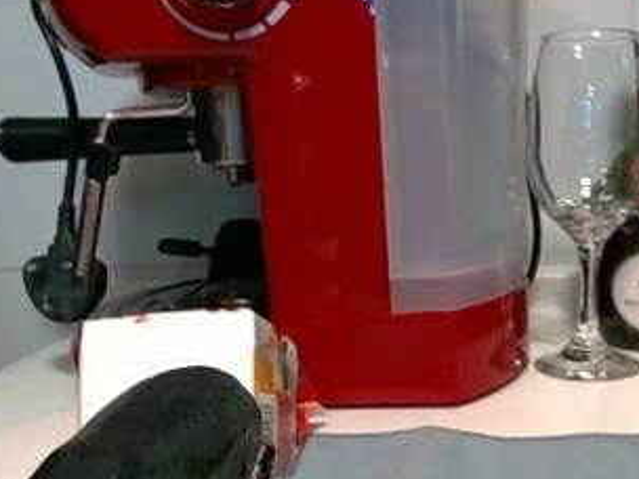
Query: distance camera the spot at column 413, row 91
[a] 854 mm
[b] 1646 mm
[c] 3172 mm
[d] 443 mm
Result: [d]
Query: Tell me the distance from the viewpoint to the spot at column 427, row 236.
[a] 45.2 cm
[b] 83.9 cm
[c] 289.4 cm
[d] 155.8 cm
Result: [a]
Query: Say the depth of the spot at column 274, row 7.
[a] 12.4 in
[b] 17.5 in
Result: [b]
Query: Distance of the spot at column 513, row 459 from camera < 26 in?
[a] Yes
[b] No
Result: [a]
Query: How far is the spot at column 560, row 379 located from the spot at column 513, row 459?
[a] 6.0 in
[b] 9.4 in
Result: [a]
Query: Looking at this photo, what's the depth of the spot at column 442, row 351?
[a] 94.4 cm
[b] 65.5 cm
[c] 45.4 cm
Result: [c]
